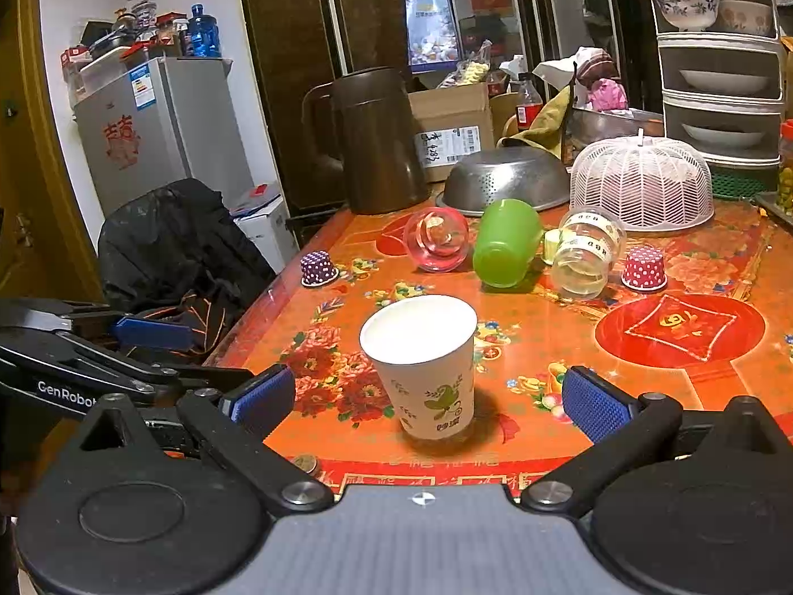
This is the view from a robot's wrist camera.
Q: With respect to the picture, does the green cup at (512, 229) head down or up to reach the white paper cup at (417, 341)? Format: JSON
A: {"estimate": "down"}
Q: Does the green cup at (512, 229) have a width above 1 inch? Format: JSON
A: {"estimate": true}
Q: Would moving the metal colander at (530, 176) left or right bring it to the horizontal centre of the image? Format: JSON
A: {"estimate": "left"}
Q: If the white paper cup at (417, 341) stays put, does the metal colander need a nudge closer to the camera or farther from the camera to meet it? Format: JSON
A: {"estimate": "closer"}
